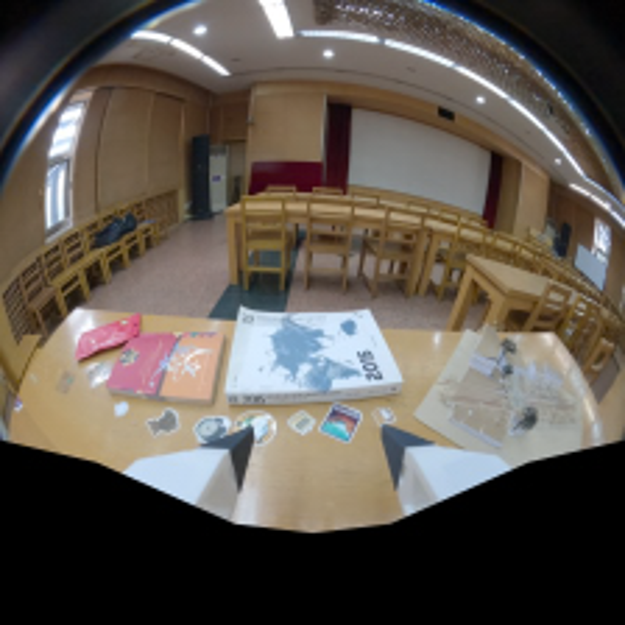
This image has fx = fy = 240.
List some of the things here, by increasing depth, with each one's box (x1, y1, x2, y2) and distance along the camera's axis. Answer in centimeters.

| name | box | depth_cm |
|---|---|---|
| small sticker | [145, 407, 179, 435] | 30.3 |
| small sticker | [371, 407, 396, 427] | 35.0 |
| red book | [106, 332, 176, 396] | 36.7 |
| orange book | [159, 332, 226, 405] | 39.9 |
| thick white book | [226, 307, 402, 405] | 40.4 |
| wooden chair | [240, 195, 293, 290] | 189.2 |
| white projection screen | [349, 109, 491, 215] | 502.9 |

